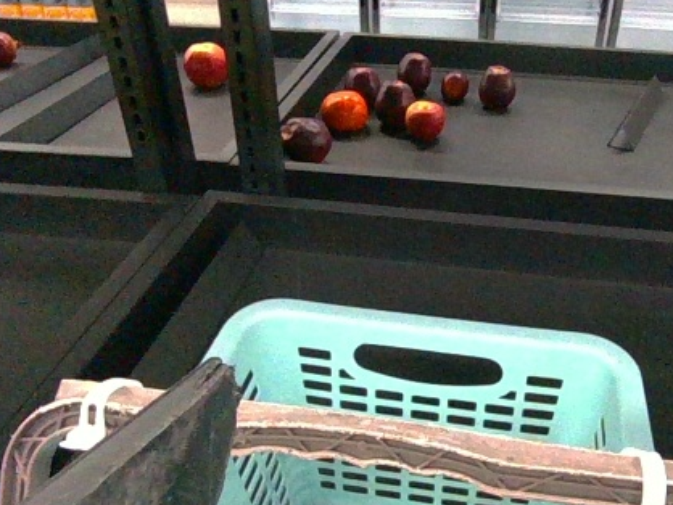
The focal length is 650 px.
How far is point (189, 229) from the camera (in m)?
0.78
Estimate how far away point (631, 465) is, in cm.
22.1
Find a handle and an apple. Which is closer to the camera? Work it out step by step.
Handle: pixel (504, 467), depth ≈ 22.2 cm
Apple: pixel (425, 114), depth ≈ 117.5 cm
Compare the depths: 22.2 < 117.5
Closer to the camera: handle
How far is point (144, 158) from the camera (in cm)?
85.3
